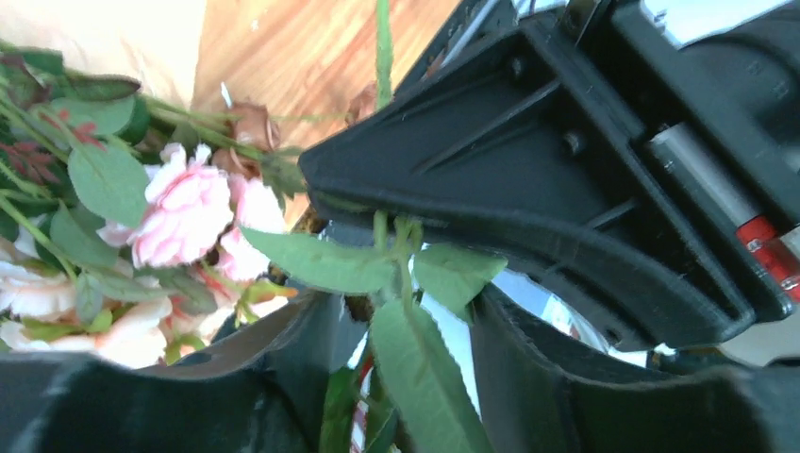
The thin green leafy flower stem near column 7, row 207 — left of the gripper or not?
Yes.
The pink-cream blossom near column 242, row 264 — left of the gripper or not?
Yes.
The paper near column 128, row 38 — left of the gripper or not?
Yes.
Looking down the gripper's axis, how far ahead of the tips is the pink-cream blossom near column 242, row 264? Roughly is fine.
7 centimetres.
